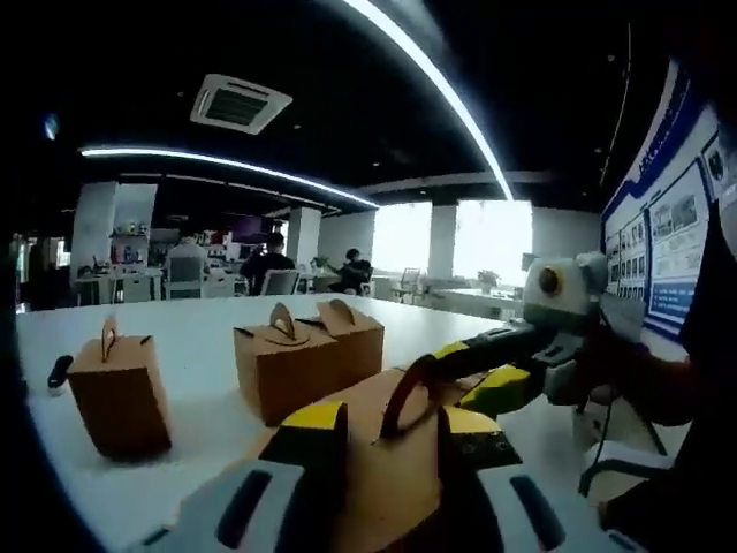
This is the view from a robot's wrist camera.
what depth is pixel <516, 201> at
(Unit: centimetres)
Roughly 392.6 cm.

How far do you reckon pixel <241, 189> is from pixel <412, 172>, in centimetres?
Roughly 363.7 cm in a straight line.

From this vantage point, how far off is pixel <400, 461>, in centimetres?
It's about 8.7 cm away.

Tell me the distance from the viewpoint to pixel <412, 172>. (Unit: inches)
Roughly 155.9 in.

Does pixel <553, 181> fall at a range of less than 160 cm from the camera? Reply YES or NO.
NO

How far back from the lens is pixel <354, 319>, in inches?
12.6 in or so.

